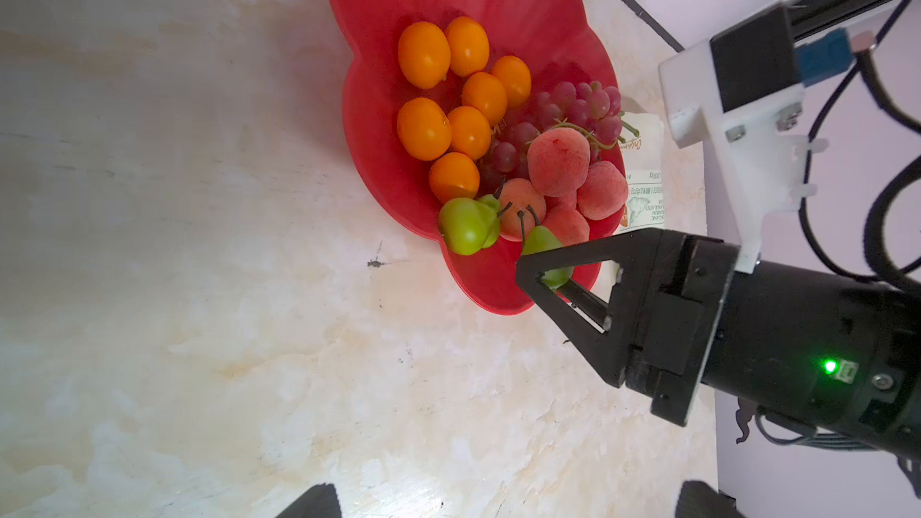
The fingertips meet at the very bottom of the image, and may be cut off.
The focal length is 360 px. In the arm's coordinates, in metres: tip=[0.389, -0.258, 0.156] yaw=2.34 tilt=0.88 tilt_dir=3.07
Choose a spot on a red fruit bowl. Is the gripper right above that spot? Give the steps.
Red fruit bowl: pixel (537, 29)
Where the gripper would land: (328, 416)
Error right in the image ≈ 0.135 m
Error up in the image ≈ 0.266 m
Image right, in the arm's axes = (cos(yaw), sin(yaw)) = (cos(2.34), sin(2.34)) = (-0.696, 0.718)
Image up, in the arm's axes = (-sin(yaw), cos(yaw)) = (-0.718, -0.696)
Move = error right × image right + error up × image up = 0.135 × (-0.696, 0.718) + 0.266 × (-0.718, -0.696) = (-0.285, -0.088) m
Target = tip + move = (0.389, -0.258) + (-0.285, -0.088) = (0.104, -0.346) m
Distance to move = √((-0.285)² + (-0.088)²) = 0.298 m
Lined up (within 0.02 m)? 0.298 ≥ 0.02, so no
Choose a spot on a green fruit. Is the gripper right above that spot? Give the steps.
Green fruit: pixel (465, 228)
Where the gripper would land: (328, 416)
Error right in the image ≈ 0.057 m
Error up in the image ≈ 0.099 m
Image right, in the arm's axes = (cos(yaw), sin(yaw)) = (cos(2.34), sin(2.34)) = (-0.696, 0.718)
Image up, in the arm's axes = (-sin(yaw), cos(yaw)) = (-0.718, -0.696)
Move = error right × image right + error up × image up = 0.057 × (-0.696, 0.718) + 0.099 × (-0.718, -0.696) = (-0.111, -0.028) m
Target = tip + move = (0.389, -0.258) + (-0.111, -0.028) = (0.278, -0.286) m
Distance to move = √((-0.111)² + (-0.028)²) = 0.114 m
Lined up (within 0.02 m)? 0.114 ≥ 0.02, so no
